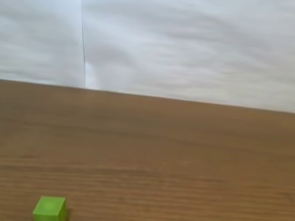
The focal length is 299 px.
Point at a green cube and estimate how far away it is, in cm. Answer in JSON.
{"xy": [50, 214], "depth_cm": 30.6}
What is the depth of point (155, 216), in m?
0.346
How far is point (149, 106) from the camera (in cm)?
59.3
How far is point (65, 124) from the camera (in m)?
0.511
